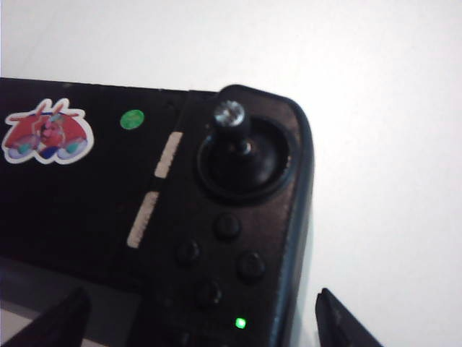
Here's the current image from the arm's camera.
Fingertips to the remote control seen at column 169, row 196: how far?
roughly 0.033 metres

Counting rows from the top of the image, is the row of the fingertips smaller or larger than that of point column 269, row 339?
smaller

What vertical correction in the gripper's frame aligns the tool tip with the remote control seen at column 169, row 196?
up: 0.030 metres

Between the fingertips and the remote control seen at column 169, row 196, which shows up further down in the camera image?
the fingertips

